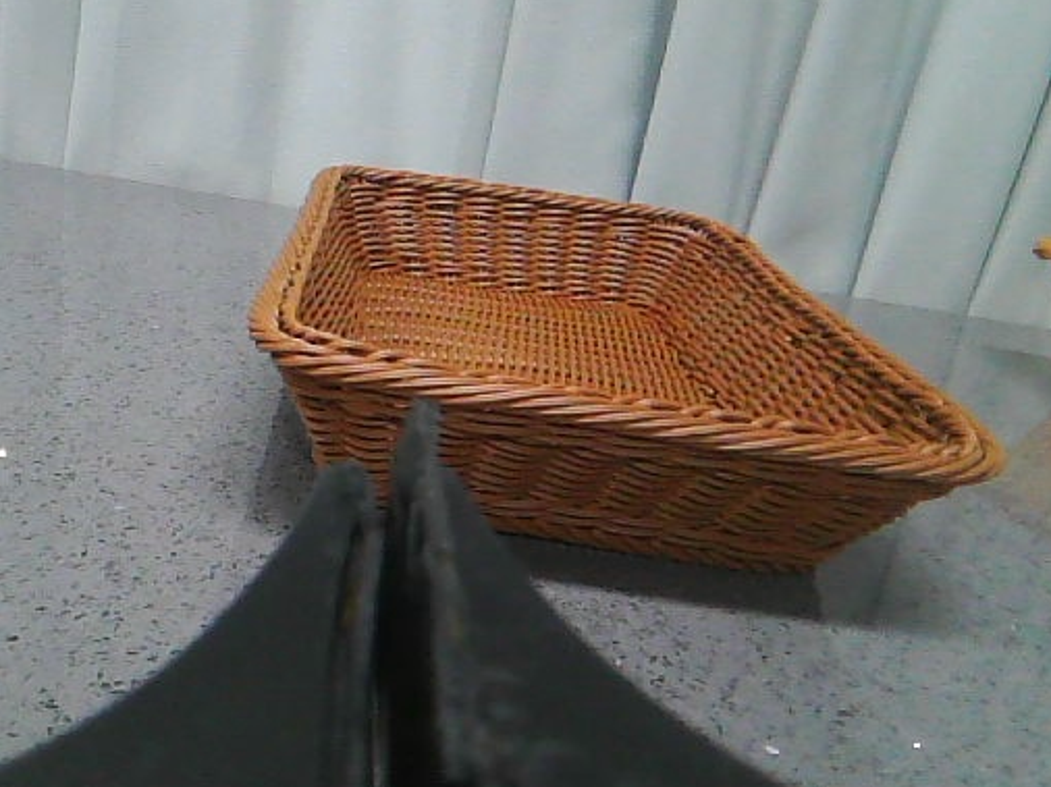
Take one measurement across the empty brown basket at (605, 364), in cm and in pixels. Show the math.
Actual size ≈ 24.0 cm
Edges: (249, 314), (993, 438)
Size in pixels = √((993 − 249)² + (438 − 314)²) = 754 px
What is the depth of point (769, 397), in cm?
43.7
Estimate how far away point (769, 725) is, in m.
0.276
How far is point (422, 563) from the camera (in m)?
0.095
